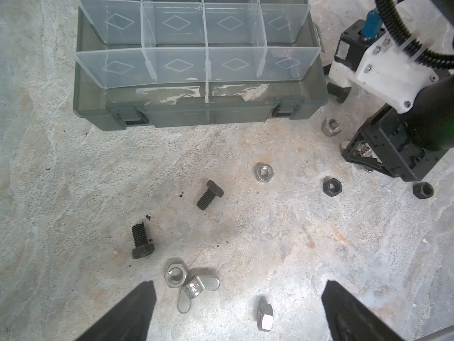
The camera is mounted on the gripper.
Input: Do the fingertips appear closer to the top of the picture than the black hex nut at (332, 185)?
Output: No.
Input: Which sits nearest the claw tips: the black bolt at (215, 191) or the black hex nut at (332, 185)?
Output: The black bolt.
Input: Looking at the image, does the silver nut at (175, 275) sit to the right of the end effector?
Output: No.
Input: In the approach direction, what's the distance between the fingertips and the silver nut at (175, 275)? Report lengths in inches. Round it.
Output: 4 inches.
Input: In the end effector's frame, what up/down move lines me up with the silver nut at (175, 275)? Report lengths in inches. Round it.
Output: The gripper should go 4 inches down.
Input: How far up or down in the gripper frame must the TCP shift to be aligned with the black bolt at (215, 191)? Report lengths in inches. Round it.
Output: Down: 1 inch.
